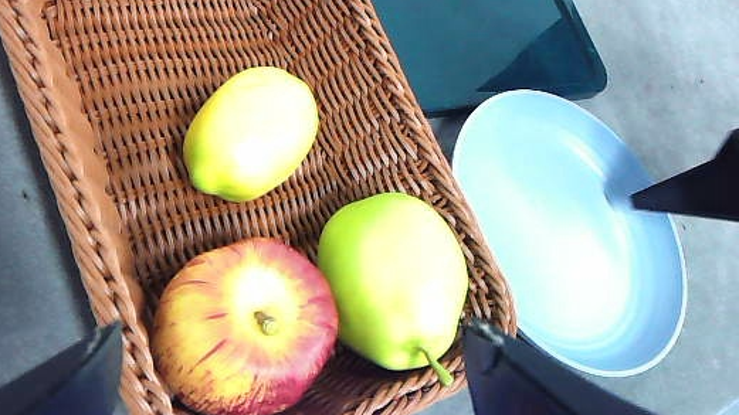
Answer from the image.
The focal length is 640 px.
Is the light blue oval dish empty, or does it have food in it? The light blue oval dish is empty.
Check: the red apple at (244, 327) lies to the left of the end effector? yes
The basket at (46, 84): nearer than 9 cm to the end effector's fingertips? no
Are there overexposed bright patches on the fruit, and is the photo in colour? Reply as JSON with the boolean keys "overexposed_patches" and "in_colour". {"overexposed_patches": true, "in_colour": true}
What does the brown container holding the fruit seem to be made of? It seems to be made of woven wicker or a similar woven material.
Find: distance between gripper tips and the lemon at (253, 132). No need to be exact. approx. 18 cm
